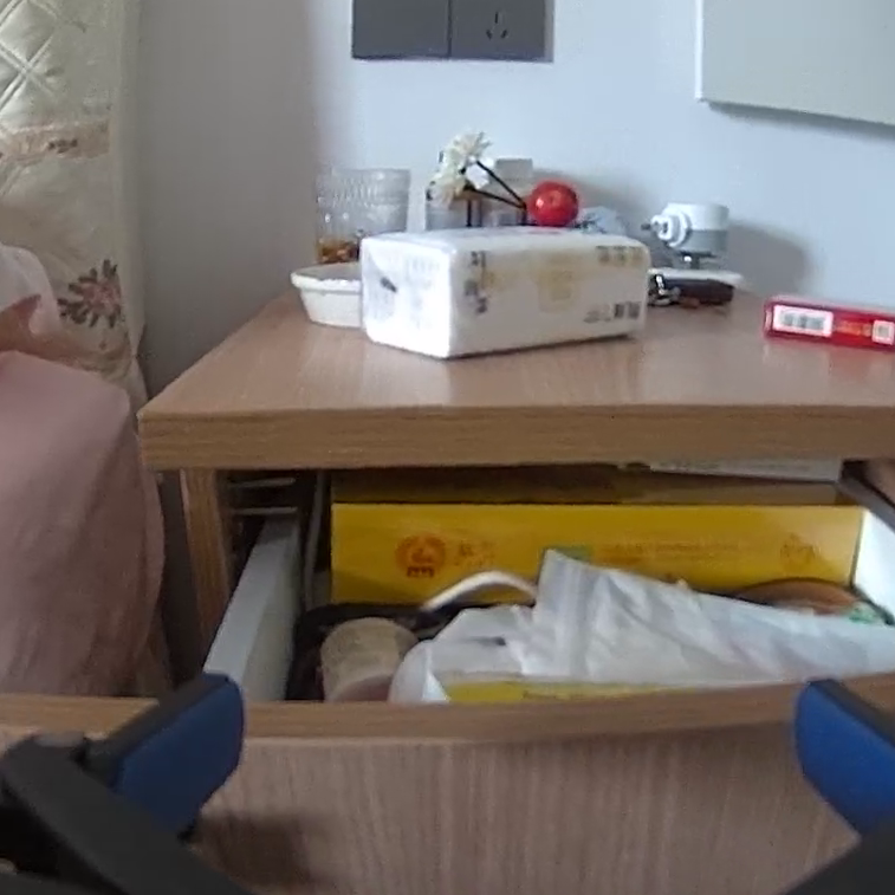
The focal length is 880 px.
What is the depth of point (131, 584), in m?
0.52
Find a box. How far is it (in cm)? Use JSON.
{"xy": [513, 286], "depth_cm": 42.4}
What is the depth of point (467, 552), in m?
0.40
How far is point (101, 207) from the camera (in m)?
0.60
